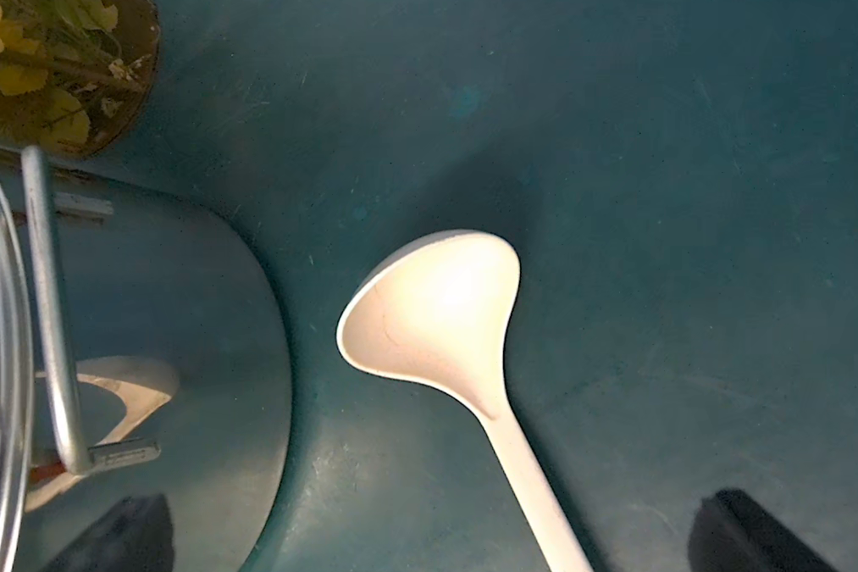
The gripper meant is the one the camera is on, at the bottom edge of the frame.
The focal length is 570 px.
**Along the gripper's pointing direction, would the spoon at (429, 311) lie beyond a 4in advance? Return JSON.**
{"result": true}

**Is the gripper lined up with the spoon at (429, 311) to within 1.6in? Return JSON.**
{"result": false}

